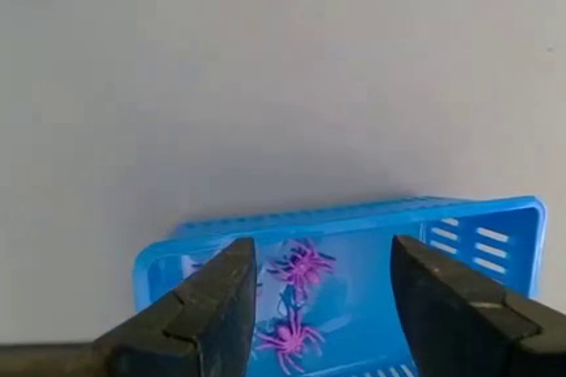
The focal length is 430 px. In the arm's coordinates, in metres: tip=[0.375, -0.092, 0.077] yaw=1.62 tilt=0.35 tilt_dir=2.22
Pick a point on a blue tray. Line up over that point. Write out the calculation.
Blue tray: at (330, 356)
Spot straight below the gripper: (291, 237)
Error right in the image ≈ 0.041 m
Error up in the image ≈ -0.081 m
Image right, in the arm's axes = (cos(yaw), sin(yaw)) = (cos(1.62), sin(1.62)) = (-0.049, 0.999)
Image up, in the arm's axes = (-sin(yaw), cos(yaw)) = (-0.999, -0.049)
Move = error right × image right + error up × image up = 0.041 × (-0.049, 0.999) + (-0.081) × (-0.999, -0.049) = (0.079, 0.045) m
Target = tip + move = (0.375, -0.092) + (0.079, 0.045) = (0.454, -0.047) m
Distance to move = √(0.079² + 0.045²) = 0.091 m
Lined up before the move (within 0.02 m)? 0.091 ≥ 0.02, so no
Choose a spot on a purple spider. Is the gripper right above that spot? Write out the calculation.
Purple spider: at (299, 269)
Spot straight below the gripper: (291, 237)
Error right in the image ≈ 0.023 m
Error up in the image ≈ -0.032 m
Image right, in the arm's axes = (cos(yaw), sin(yaw)) = (cos(1.62), sin(1.62)) = (-0.049, 0.999)
Image up, in the arm's axes = (-sin(yaw), cos(yaw)) = (-0.999, -0.049)
Move = error right × image right + error up × image up = 0.023 × (-0.049, 0.999) + (-0.032) × (-0.999, -0.049) = (0.031, 0.025) m
Target = tip + move = (0.375, -0.092) + (0.031, 0.025) = (0.406, -0.067) m
Distance to move = √(0.031² + 0.025²) = 0.040 m
Lined up (within 0.02 m)? 0.040 ≥ 0.02, so no
